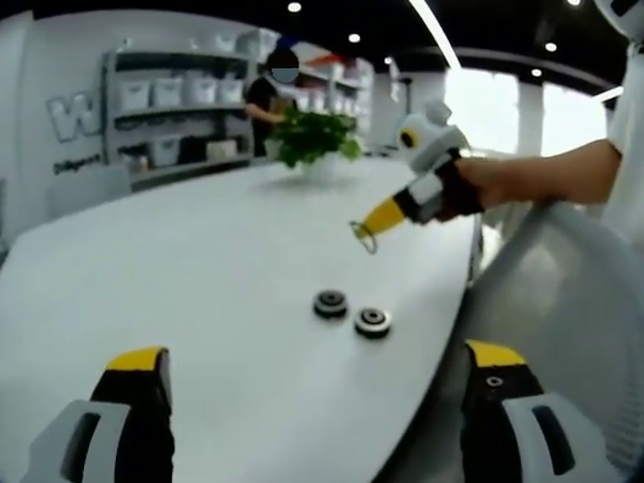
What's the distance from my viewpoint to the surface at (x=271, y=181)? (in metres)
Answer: 1.05 m
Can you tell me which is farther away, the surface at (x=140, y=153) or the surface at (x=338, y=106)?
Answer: The surface at (x=338, y=106)
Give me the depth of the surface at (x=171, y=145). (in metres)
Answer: 1.97 m
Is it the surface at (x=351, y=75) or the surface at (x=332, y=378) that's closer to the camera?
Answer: The surface at (x=332, y=378)
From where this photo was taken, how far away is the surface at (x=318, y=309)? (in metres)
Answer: 0.30 m
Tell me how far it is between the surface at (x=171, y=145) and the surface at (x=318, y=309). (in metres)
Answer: 2.36 m
